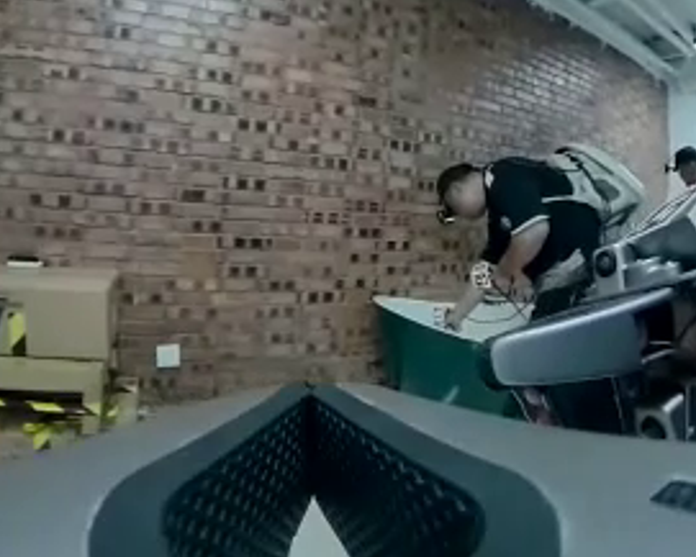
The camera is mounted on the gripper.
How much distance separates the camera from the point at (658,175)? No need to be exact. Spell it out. Three hundred twenty-six centimetres
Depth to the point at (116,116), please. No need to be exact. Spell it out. One hundred eighteen centimetres
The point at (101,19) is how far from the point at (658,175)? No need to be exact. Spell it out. Four hundred fifty-eight centimetres
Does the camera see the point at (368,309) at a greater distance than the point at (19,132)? Yep
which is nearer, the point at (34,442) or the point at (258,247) The point at (34,442)
